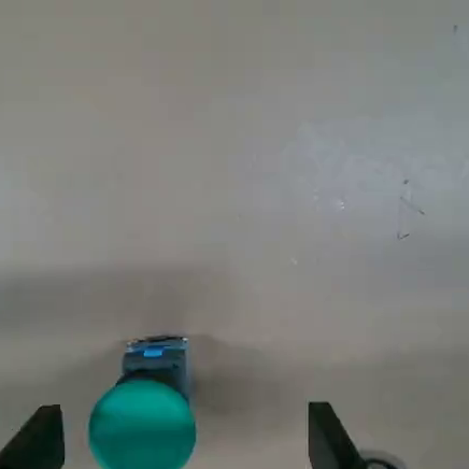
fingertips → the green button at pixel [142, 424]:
1.8 centimetres
